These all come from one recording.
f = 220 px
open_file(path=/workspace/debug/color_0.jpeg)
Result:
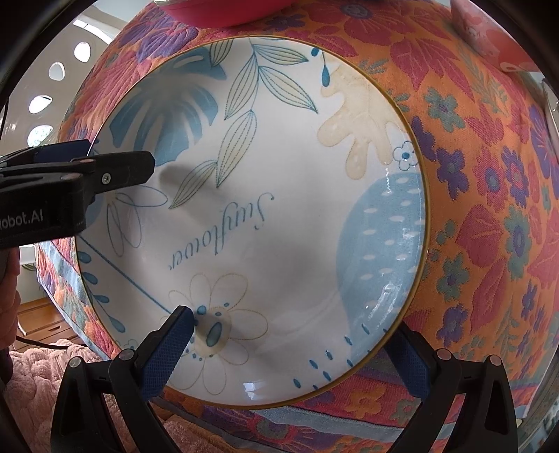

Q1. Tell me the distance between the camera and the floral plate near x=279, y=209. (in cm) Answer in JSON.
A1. {"answer_cm": 20.3}

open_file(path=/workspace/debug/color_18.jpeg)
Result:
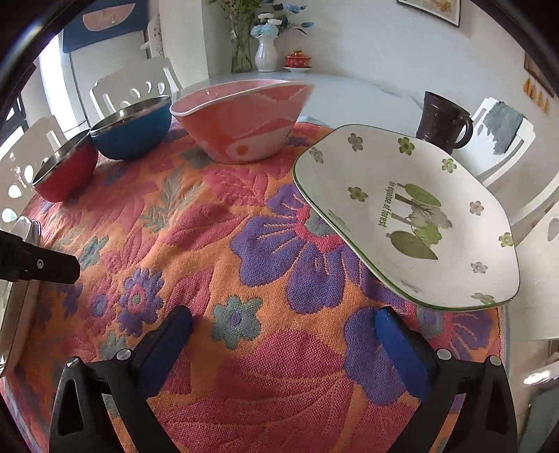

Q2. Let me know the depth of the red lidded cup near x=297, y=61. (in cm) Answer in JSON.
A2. {"answer_cm": 58.8}

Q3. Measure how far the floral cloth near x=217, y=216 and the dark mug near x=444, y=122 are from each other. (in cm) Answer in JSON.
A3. {"answer_cm": 31.0}

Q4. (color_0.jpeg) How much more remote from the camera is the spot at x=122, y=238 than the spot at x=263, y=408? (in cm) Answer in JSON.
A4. {"answer_cm": 6.5}

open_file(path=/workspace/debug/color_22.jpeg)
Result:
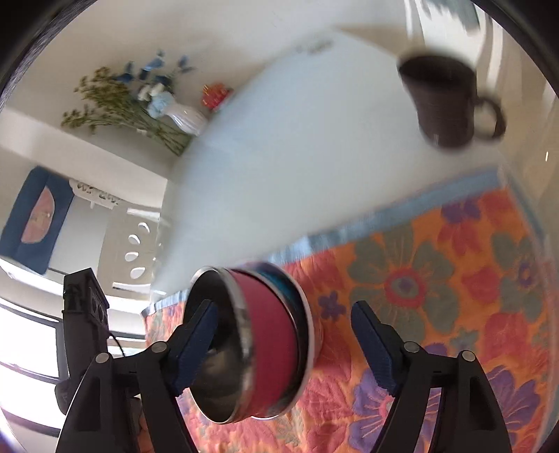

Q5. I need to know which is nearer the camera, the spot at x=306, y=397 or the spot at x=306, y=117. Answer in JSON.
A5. {"answer": "spot at x=306, y=397"}

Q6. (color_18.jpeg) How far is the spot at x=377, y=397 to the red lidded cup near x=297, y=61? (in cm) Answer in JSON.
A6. {"answer_cm": 92.4}

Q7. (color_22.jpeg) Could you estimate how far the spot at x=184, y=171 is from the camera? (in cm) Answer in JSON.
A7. {"answer_cm": 61.5}

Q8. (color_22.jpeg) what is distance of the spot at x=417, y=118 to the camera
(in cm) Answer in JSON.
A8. {"answer_cm": 19.0}

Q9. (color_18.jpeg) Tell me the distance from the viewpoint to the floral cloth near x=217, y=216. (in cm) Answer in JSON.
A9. {"answer_cm": 15.7}

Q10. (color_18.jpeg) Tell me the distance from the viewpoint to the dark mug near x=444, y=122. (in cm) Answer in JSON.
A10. {"answer_cm": 19.3}

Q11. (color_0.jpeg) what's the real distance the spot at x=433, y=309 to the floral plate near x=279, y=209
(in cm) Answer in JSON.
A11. {"answer_cm": 20.6}

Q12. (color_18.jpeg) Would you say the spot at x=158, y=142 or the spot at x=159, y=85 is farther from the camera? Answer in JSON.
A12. {"answer": "spot at x=159, y=85"}

